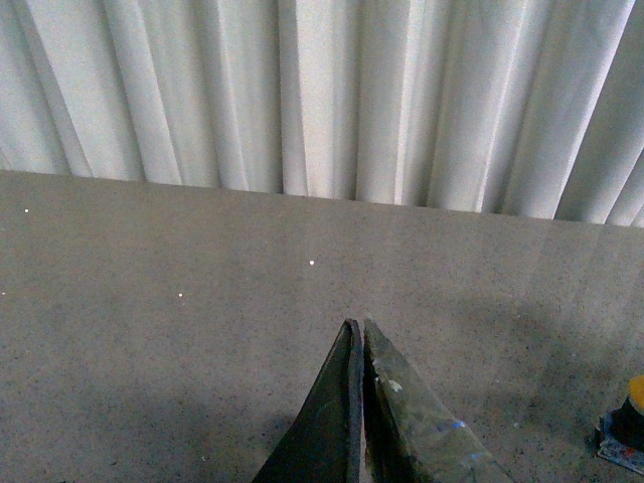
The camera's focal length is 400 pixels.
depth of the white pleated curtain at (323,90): 607 millimeters
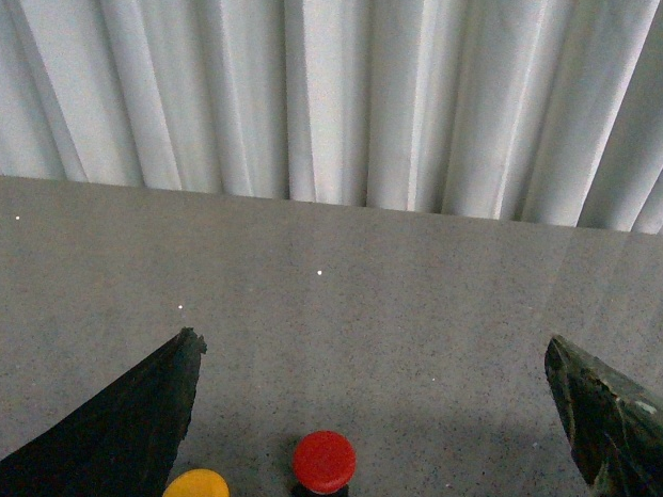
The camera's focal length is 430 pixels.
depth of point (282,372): 402 millimeters
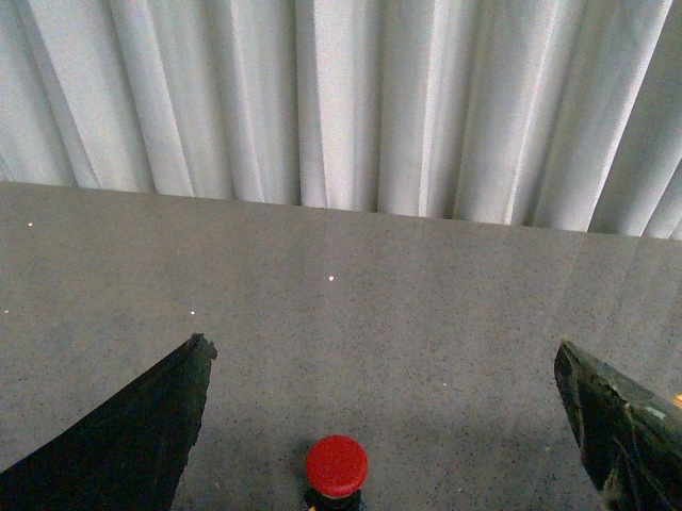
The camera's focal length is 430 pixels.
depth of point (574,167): 610 millimeters
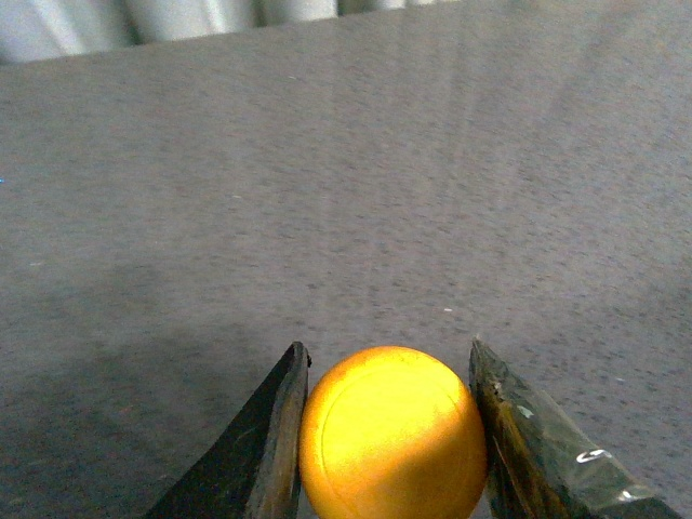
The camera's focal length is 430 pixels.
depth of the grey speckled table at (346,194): 313 millimeters
